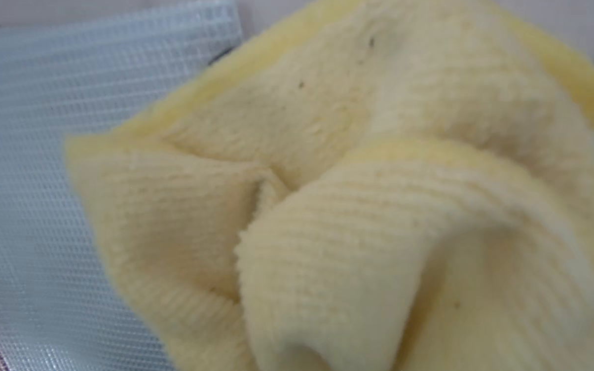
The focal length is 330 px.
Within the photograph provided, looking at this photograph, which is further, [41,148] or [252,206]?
[41,148]

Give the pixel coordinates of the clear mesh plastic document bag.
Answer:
(14, 153)

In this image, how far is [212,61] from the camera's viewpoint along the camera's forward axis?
88mm

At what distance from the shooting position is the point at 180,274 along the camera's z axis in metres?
0.075

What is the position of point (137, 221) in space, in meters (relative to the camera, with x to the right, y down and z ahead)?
(-0.032, 0.007, 0.070)

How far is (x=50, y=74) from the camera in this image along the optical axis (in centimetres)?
10.9

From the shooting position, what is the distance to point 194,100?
0.074 metres

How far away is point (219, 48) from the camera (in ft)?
0.283

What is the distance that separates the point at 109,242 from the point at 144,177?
1.5 centimetres

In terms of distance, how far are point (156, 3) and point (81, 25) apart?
1.05 inches

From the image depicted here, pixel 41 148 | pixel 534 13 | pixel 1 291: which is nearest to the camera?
pixel 534 13

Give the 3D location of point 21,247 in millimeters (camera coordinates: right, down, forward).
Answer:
(-109, 23, 144)

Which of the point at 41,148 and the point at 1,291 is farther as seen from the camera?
the point at 1,291

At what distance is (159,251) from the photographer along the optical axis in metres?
0.073

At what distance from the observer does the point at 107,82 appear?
0.335 ft

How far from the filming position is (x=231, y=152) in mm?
74
